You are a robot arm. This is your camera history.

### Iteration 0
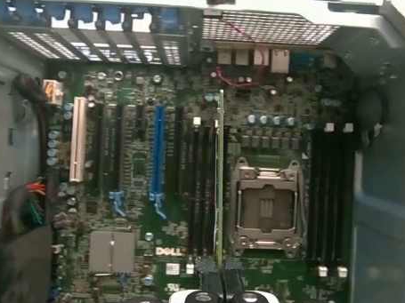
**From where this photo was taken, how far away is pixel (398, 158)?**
30 cm


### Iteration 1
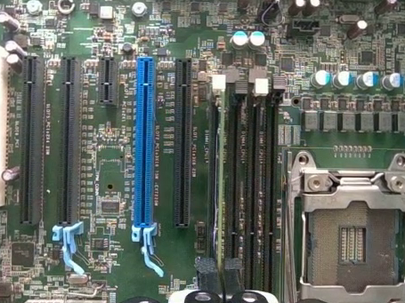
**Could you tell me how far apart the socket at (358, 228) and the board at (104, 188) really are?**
14 cm

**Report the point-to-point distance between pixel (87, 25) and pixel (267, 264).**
17 cm

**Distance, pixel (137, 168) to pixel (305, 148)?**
9 cm


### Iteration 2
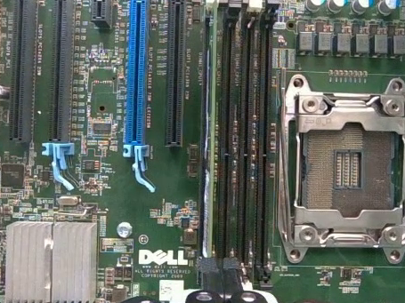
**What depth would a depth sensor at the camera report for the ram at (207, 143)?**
19 cm


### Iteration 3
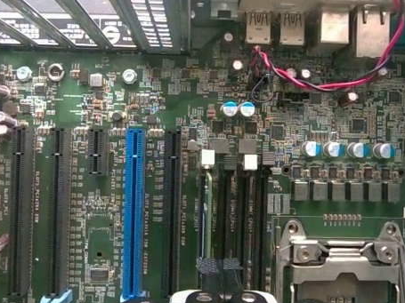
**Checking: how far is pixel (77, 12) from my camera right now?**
14 cm


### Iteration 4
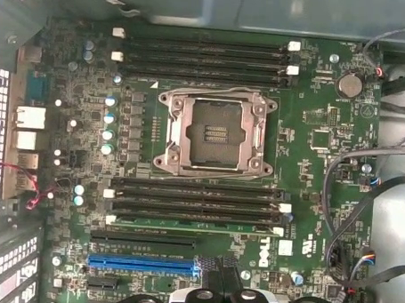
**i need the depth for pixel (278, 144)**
31 cm

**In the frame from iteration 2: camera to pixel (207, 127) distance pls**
19 cm

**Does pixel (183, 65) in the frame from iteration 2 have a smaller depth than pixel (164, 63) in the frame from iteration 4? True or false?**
true

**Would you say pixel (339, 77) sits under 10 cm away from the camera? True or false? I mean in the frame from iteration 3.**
false

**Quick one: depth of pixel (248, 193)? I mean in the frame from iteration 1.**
20 cm

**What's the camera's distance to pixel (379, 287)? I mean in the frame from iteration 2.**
20 cm

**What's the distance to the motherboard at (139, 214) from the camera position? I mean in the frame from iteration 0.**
37 cm

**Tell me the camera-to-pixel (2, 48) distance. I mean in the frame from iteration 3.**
19 cm

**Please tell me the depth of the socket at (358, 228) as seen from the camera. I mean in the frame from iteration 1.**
20 cm

